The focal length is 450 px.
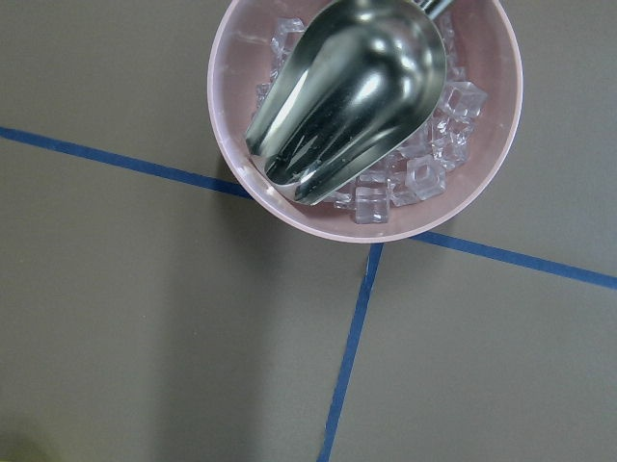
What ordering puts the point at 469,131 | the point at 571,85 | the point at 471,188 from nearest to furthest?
1. the point at 471,188
2. the point at 469,131
3. the point at 571,85

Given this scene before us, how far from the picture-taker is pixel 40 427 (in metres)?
0.39

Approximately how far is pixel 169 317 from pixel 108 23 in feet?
0.85

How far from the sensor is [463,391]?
1.251 feet

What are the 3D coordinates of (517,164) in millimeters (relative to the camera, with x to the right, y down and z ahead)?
(176, -55, 377)

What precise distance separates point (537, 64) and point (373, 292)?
0.777 ft

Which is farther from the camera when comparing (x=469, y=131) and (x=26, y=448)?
(x=26, y=448)

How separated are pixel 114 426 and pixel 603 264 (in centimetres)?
44.3

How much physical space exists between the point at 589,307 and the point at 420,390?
0.16 metres

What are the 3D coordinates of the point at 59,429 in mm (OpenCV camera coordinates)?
(-219, 176, 389)

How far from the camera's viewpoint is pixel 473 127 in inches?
12.83

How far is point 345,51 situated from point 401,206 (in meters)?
0.12

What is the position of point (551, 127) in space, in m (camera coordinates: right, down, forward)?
(0.205, -0.086, 0.376)

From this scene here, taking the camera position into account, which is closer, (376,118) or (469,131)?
(376,118)

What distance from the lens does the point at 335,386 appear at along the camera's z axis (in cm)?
38.3

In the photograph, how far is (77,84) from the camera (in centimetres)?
38.4

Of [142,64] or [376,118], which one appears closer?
[376,118]

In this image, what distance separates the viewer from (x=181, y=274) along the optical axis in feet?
1.26

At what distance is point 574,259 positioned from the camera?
1.239ft

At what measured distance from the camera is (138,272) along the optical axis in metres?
0.39

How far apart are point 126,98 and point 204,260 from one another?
155 millimetres

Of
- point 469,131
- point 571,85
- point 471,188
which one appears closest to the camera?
point 471,188

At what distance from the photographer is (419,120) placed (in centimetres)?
28.9
